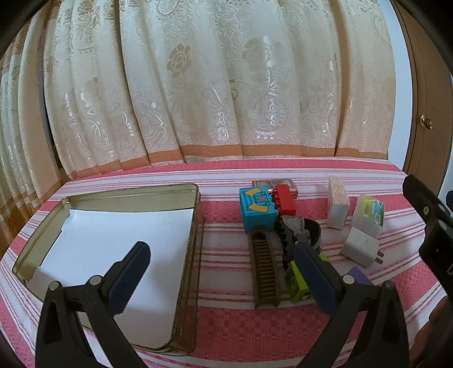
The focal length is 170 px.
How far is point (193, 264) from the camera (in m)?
0.148
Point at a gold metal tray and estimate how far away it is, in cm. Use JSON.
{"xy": [178, 196], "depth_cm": 23.6}
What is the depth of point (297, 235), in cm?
16.9
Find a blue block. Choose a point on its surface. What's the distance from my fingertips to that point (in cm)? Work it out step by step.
Where the fingertips would meet: at (221, 238), depth ≈ 13.1 cm
Blue block: at (258, 211), depth ≈ 20.8 cm
Ahead = object depth − fingertip depth = 20.8 − 13.1 = 7.7 cm
Right of the fingertips ≈ 4.5 cm
Down from the fingertips ≈ -1.3 cm
Distance = √(ahead² + right² + down²) = √(7.7² + 4.5² + (-1.3)²) = 9.0 cm
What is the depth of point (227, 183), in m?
0.333
